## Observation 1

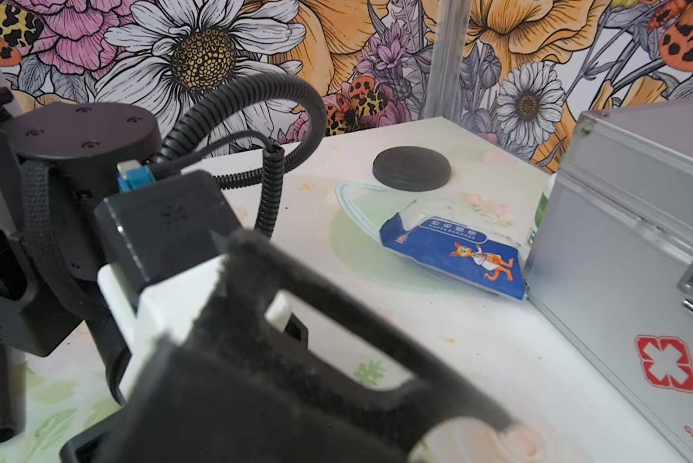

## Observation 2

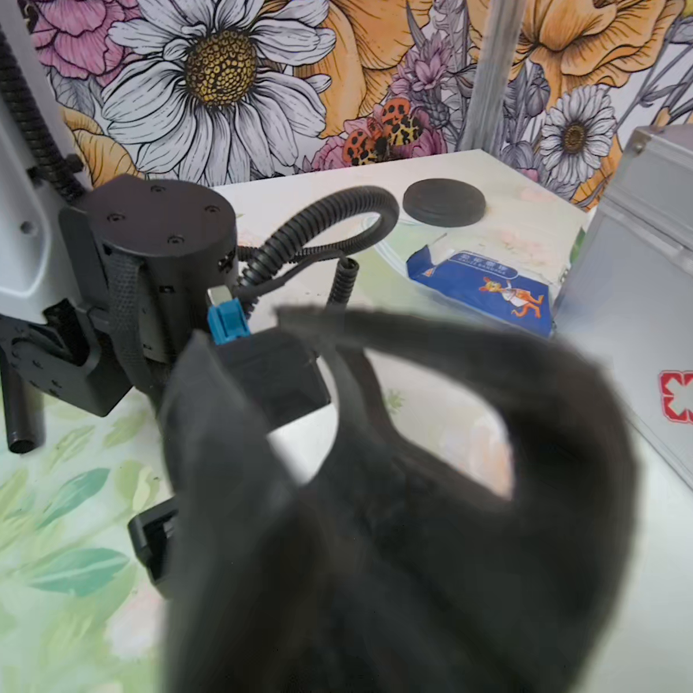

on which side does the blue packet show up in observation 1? right
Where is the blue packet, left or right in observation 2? right
